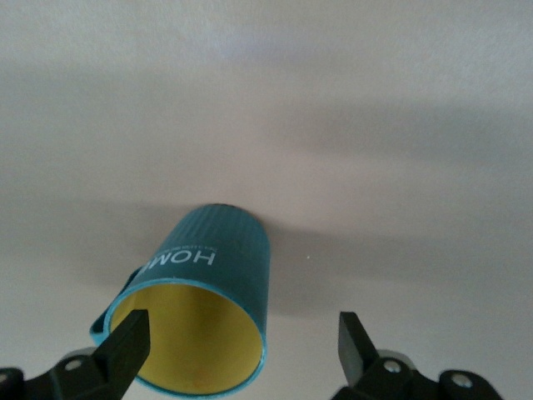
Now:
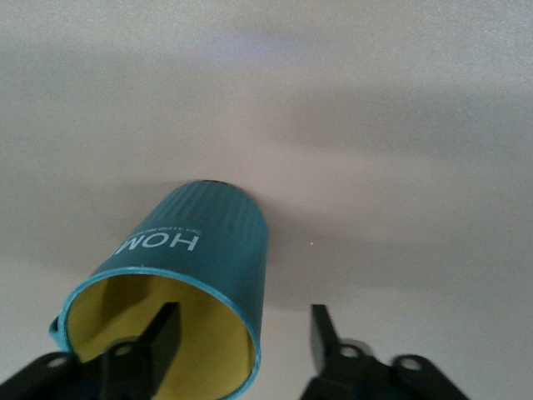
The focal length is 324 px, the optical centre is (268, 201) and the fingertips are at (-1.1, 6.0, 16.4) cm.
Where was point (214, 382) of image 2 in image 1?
[228, 374]
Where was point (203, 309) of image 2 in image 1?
[220, 312]
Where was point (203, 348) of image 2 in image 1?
[217, 347]
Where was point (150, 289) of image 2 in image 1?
[181, 296]
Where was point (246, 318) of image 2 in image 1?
[255, 317]
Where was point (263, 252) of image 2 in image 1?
[267, 265]
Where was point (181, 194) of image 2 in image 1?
[197, 217]
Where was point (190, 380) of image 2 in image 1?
[207, 372]
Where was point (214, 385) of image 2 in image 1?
[228, 376]
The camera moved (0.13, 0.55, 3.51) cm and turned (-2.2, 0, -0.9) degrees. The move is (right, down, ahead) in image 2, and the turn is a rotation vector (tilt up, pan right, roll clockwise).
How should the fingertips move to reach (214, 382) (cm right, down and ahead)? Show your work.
Match in image 1: (228, 374)
Lens distortion: small
Corrected for the turn = (228, 374) rotated by (2.2, 0, 0.9) degrees = (226, 358)
Shift in y = 358 − 382 = -24 px
Pixels from centre = 358 − 201 = 157 px
Depth = (focal length × move down − pixels from centre × move ahead) / shift = (324 × 0.55 − 157 × 3.51) / (-24) = (178.2 − 551.07) / (-24) = -372.87 / (-24) = 15.5 cm
Right of the camera = (x − centre x) × depth / focal length = (214 − 268) × 15.5 / 324 = -2.6 cm
Down from the camera = (y − centre y) × depth / focal length = (382 − 201) × 15.5 / 324 = 8.7 cm
From the fingertips = (right, down, depth) − fingertips = (-2.6, 8.7, 15.5) − (-1.1, 6.0, 16.4) = (-1.5, 2.7, -0.9) cm
Would closing now pinch that exact spot? no
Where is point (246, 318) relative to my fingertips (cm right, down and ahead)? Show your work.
Match in image 1: (255, 317)
Lens distortion: small
Corrected for the turn = (255, 317) rotated by (2.2, 0, 0.9) degrees = (253, 303)
Shift in y = 303 − 318 = -15 px
Pixels from centre = 303 − 201 = 102 px
Depth = (focal length × move down − pixels from centre × move ahead) / shift = (324 × 0.55 − 102 × 3.51) / (-15) = (178.2 − 358.02) / (-15) = -179.82 / (-15) = 12.0 cm
Right of the camera = (x − centre x) × depth / focal length = (246 − 268) × 12.0 / 324 = -0.8 cm
Down from the camera = (y − centre y) × depth / focal length = (318 − 201) × 12.0 / 324 = 4.3 cm
From the fingertips = (right, down, depth) − fingertips = (-0.8, 4.3, 12.0) − (-1.1, 6.0, 16.4) = (0.3, -1.7, -4.4) cm
Would closing now pinch that exact spot? no
